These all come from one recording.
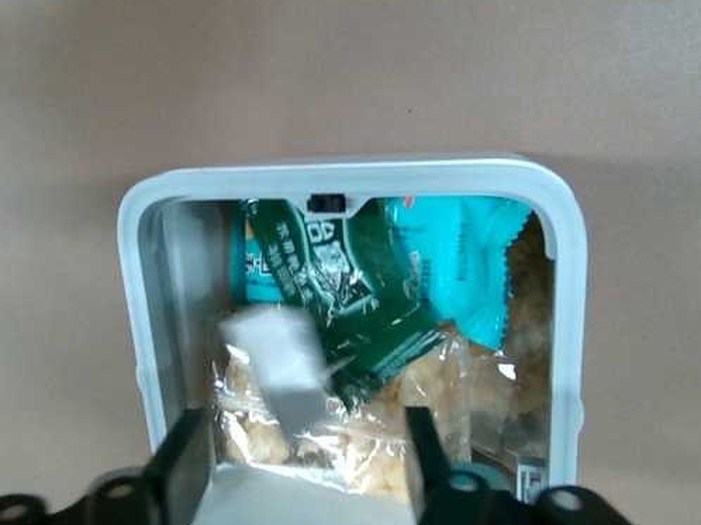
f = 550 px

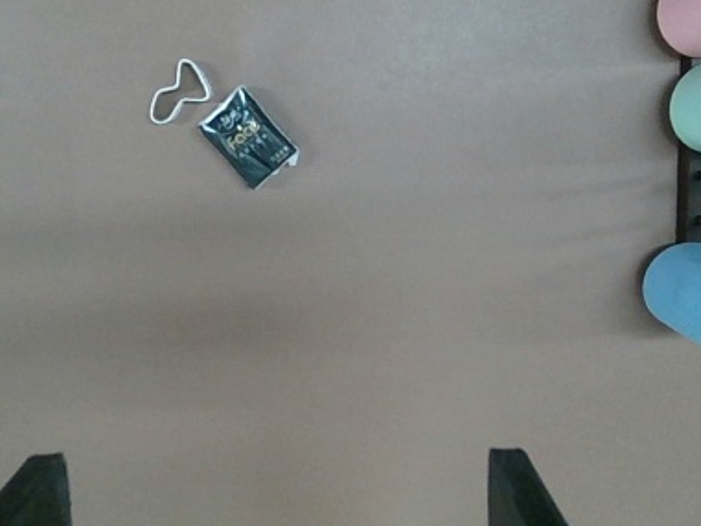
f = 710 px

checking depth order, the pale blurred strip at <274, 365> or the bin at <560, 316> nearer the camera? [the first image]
bin

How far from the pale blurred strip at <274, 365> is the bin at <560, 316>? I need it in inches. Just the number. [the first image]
4

